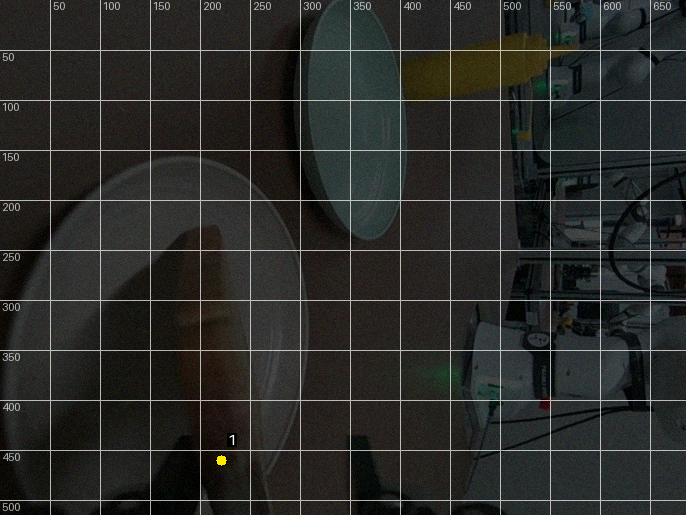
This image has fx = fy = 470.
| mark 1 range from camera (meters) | 0.129 |
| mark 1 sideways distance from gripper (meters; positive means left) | +0.012 |
